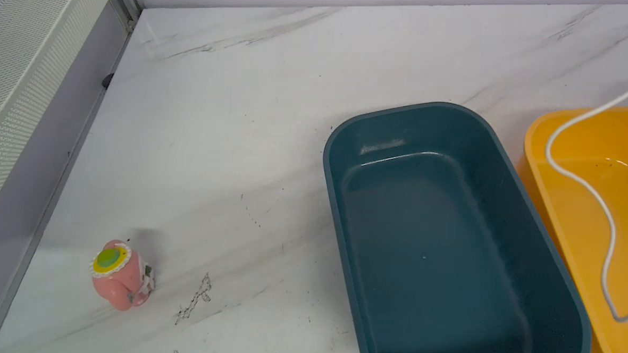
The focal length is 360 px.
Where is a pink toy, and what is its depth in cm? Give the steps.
Position in the image: (122, 275)
Opposite edges: (97, 255), (147, 298)
Span in pixels = sqrt((147 - 97)**2 + (298 - 255)**2) = 66 px
Real span ~ 5.8 cm
Depth = focal length * real span / span in pixels = 360 * 5.8 / 66 = 31.6 cm
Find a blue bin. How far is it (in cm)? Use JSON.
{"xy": [462, 293], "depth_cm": 32.3}
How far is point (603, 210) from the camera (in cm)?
36.0
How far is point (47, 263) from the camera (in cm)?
35.5
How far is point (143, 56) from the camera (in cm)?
49.9
